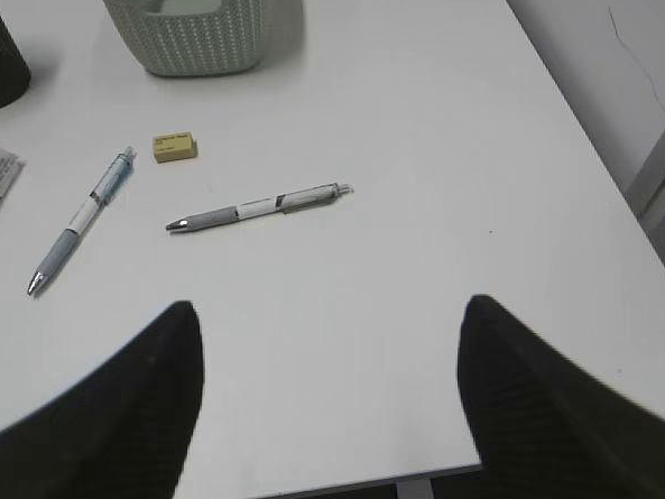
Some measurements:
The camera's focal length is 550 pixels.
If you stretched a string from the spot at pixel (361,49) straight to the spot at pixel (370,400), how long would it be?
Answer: ~35.7 cm.
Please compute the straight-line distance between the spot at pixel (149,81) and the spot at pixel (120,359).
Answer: ~48.7 cm.
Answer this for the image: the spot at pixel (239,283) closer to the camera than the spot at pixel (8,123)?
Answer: Yep.
